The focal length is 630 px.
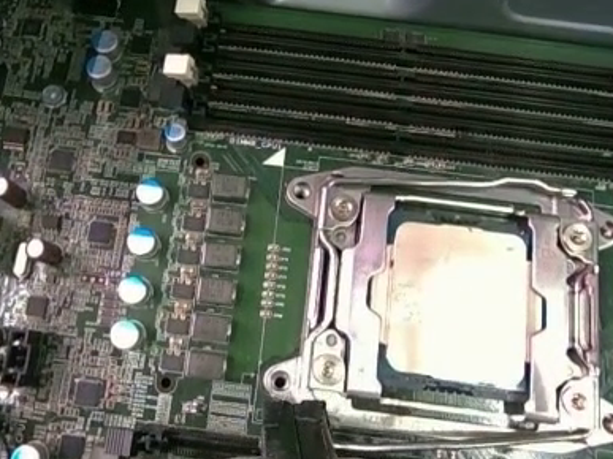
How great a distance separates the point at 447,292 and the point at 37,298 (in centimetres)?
12.0

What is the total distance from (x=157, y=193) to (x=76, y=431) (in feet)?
0.233

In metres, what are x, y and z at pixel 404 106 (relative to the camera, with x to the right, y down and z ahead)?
(0.031, -0.039, 0.200)

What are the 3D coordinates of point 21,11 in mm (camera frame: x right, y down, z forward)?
(-96, -73, 200)

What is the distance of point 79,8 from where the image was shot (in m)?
0.201

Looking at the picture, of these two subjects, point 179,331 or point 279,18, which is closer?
point 179,331

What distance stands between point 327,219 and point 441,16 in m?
0.081

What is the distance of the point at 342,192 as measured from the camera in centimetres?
19.2

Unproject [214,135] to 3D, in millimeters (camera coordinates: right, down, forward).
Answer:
(-29, -30, 196)

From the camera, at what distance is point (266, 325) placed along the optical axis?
0.186 m

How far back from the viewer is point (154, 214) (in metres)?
0.190

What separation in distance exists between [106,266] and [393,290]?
8.5 cm

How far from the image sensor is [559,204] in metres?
0.198

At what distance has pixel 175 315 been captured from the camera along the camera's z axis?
18.4 cm

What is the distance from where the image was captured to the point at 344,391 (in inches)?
7.07

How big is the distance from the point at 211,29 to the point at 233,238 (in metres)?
0.066

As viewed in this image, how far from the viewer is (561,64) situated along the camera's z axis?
20.8cm

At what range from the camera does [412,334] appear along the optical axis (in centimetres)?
18.2
